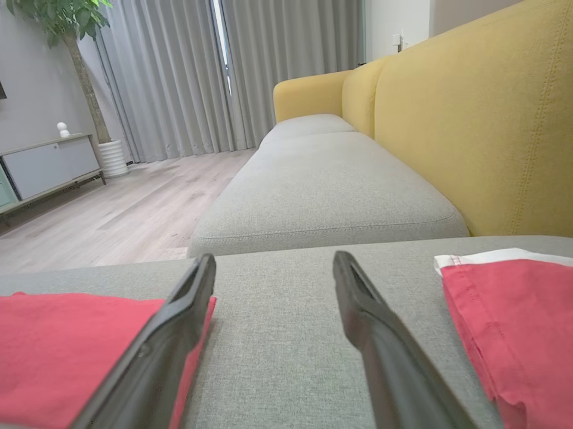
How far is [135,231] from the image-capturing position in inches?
61.17

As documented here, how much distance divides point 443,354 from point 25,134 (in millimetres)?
3206

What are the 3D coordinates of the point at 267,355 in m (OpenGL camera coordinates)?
(-0.015, -0.111, -0.222)

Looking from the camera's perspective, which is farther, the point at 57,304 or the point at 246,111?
the point at 246,111

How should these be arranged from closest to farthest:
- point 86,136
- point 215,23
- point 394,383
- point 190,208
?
point 394,383
point 190,208
point 86,136
point 215,23

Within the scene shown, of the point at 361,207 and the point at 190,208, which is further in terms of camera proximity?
the point at 190,208

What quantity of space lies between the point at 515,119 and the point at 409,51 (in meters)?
0.740

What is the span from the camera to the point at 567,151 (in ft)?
1.410

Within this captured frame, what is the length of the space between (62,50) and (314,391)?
3.871 meters

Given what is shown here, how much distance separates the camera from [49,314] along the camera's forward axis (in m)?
0.226

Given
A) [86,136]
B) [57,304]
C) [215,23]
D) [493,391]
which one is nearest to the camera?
[493,391]

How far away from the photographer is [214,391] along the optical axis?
7.70 inches

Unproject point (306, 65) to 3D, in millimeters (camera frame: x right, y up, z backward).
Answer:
(209, 1597, -3299)

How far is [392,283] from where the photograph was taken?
0.300 m

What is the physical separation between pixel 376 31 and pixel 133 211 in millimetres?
2418

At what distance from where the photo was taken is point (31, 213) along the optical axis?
218.6 centimetres

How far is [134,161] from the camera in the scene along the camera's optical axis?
3.787 m

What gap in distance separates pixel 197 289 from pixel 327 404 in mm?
149

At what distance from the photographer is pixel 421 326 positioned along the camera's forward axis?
238 mm

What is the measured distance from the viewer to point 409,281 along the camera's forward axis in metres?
0.302

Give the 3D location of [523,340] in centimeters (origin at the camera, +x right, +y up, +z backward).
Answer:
(14.6, -7.7, -17.8)

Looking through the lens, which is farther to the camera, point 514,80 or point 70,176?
point 70,176

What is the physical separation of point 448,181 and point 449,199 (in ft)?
0.136
